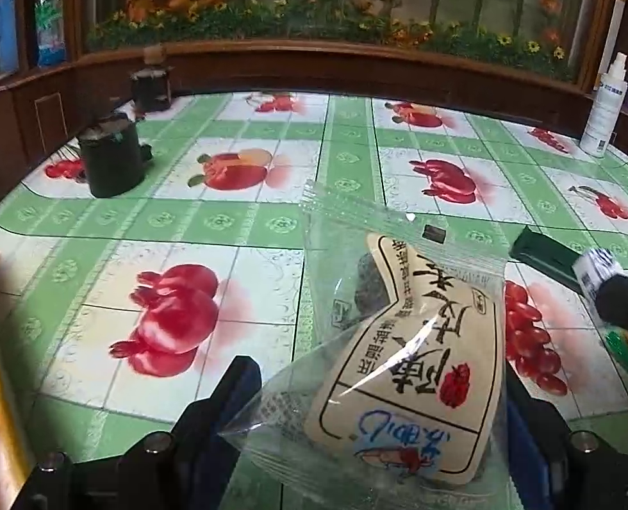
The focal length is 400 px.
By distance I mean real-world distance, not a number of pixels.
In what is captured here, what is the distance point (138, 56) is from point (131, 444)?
49.06 inches

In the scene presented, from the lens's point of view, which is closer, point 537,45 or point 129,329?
point 129,329

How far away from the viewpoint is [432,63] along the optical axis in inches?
42.08

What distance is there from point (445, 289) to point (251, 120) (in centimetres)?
42.5

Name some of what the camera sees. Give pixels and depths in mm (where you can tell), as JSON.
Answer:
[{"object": "dark canister", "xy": [110, 157], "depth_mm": 305}, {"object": "green fruit-print tablecloth", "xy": [259, 225], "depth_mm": 293}, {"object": "clear plastic snack packet", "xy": [407, 372]}]

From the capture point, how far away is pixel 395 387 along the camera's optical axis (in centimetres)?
8.2

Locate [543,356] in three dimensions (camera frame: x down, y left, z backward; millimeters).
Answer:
(61, -134, -199)

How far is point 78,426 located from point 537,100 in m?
1.42

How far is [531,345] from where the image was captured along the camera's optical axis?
206 mm

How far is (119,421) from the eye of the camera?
0.17 m

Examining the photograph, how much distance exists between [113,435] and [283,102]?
0.47m

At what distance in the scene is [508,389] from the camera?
0.291ft

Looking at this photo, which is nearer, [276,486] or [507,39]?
[276,486]

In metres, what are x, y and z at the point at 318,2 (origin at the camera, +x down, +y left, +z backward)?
(-0.787, 0.012, -1.054)

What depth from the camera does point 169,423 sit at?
168mm

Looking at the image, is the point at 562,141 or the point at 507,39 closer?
the point at 562,141

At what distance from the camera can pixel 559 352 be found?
7.94 inches

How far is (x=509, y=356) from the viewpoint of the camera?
0.656 ft
